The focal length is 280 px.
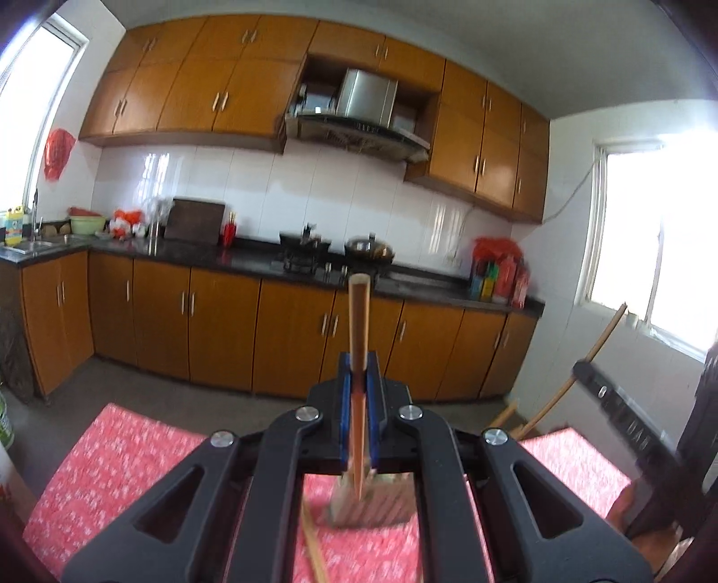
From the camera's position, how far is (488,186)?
1.634 meters

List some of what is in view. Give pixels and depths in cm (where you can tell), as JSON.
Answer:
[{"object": "red floral cloth", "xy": [117, 458]}, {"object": "pale green perforated utensil holder", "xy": [373, 507], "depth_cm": 27.8}, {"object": "wooden chopstick", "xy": [359, 323]}]

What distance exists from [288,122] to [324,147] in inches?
16.25

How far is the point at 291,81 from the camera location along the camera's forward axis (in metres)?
1.215

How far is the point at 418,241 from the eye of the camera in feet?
6.563

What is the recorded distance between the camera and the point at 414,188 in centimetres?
190.3

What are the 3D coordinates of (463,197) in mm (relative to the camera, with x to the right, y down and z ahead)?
(780, -710, 1854)

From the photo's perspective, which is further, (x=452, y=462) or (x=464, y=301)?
(x=464, y=301)

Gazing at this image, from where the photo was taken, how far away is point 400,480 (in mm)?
264

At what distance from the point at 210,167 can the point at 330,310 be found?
4.251 feet

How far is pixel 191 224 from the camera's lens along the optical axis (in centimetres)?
154.8

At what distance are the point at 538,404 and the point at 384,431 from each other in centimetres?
215.6

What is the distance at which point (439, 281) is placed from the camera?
2096mm

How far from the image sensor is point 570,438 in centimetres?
55.3

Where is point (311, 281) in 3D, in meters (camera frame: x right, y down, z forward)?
(-0.228, -0.054, 1.331)

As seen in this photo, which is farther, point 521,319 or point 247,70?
point 521,319

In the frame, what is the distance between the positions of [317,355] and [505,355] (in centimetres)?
131.9

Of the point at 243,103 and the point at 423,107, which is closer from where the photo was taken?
the point at 243,103
